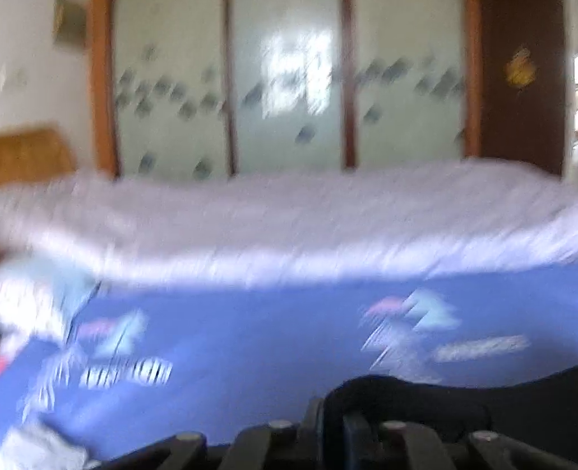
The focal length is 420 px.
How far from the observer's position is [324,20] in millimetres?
2308

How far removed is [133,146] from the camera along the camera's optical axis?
2502mm

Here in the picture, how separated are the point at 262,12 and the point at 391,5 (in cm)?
78.0

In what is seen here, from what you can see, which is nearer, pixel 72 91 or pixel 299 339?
pixel 299 339

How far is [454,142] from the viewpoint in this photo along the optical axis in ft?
8.11

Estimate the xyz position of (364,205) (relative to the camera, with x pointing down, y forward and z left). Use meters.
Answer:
(-0.089, 1.213, -0.220)

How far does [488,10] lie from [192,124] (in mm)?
2053

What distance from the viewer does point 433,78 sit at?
7.791ft

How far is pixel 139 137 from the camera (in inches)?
98.00

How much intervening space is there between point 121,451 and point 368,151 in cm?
229.9

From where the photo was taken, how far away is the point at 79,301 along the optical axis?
0.87 metres

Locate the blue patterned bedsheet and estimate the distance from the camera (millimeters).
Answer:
(241, 337), 696 millimeters

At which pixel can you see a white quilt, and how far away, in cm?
(303, 220), 112.0 cm

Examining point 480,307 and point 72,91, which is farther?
point 72,91

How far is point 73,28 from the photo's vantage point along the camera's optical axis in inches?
78.55

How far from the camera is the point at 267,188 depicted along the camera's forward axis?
1503 millimetres

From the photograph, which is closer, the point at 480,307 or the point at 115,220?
the point at 480,307

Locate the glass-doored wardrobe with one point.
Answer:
[286, 51]

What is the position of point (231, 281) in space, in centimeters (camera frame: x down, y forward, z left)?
(9.7, 87.5, 12.1)

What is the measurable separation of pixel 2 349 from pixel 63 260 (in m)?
0.30
